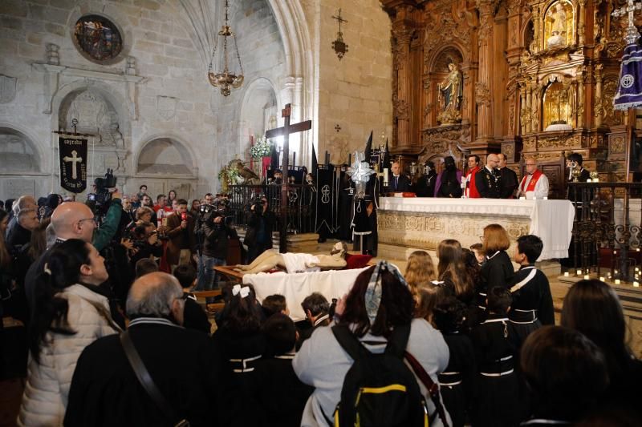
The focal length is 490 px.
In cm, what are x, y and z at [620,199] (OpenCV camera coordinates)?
(502, -23, 822)

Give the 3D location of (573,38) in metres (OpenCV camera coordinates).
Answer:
(4.84, -3.36, 9.41)

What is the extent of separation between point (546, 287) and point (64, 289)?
2.92 metres

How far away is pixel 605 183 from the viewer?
16.8ft

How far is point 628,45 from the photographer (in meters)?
6.20

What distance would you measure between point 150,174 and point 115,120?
6.36 ft

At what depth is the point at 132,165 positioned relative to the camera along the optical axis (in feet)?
49.8

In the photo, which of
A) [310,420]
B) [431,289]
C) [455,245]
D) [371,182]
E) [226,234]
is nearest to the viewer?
[310,420]

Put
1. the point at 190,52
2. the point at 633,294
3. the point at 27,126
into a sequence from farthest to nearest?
the point at 190,52 → the point at 27,126 → the point at 633,294

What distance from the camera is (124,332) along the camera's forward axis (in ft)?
6.07

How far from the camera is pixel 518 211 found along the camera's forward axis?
22.2 feet

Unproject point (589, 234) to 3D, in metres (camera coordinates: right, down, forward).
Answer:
(2.99, 0.23, 5.47)

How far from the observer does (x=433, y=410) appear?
1994 mm

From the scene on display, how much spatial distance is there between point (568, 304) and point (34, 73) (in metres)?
15.3

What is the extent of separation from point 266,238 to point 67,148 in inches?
340

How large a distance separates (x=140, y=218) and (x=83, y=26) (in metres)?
10.8

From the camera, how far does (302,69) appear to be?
40.1 ft

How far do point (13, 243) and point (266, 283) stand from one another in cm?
253

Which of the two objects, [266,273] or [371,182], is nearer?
[266,273]

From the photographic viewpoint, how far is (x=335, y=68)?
487 inches

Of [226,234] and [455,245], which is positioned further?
[226,234]

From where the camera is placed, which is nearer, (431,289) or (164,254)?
(431,289)

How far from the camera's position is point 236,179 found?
12711mm
